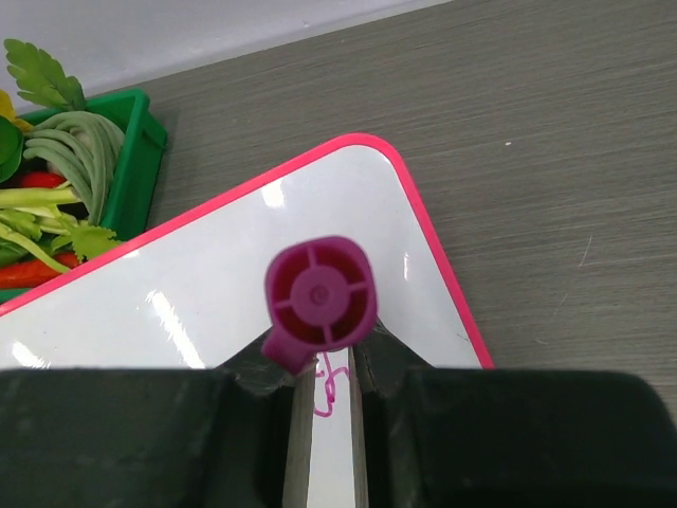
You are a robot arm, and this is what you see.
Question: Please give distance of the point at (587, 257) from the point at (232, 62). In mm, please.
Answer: 462 mm.

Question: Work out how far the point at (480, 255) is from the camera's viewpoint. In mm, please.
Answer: 344 mm.

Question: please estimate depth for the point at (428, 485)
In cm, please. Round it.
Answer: 3 cm.

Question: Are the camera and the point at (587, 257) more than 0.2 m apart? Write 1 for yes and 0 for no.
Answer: 1

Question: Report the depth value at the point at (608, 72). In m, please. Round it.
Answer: 0.37 m.

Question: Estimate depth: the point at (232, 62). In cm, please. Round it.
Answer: 53 cm.

